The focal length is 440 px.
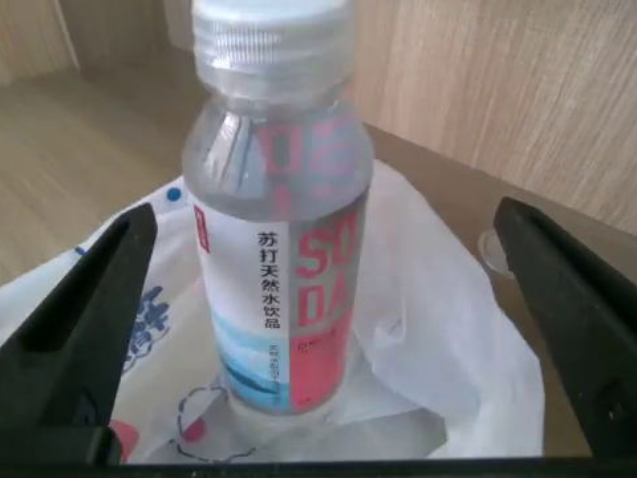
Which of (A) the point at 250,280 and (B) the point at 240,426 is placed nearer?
(A) the point at 250,280

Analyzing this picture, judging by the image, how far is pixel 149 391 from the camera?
0.621 ft

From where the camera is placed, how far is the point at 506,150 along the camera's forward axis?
14.73 inches

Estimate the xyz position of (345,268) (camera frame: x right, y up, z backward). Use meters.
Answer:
(0.008, -0.009, -0.134)

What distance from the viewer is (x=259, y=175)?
4.09 inches

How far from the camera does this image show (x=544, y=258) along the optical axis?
0.098m

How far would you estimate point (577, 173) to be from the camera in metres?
0.346

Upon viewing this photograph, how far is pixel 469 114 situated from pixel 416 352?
0.250 meters

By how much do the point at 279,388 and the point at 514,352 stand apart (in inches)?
3.66

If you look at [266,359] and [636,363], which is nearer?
[636,363]

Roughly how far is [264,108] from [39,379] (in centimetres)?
6.8

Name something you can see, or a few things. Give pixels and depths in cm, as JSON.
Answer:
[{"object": "bag", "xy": [424, 332], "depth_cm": 20.0}, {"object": "bottle", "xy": [276, 279], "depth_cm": 12.2}]

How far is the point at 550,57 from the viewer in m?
0.321

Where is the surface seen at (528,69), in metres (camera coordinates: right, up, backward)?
(0.157, 0.127, -0.334)

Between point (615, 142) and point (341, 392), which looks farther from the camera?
point (615, 142)

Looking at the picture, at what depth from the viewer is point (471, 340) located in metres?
0.184

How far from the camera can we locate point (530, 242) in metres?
0.105

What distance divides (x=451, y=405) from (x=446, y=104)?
277 mm
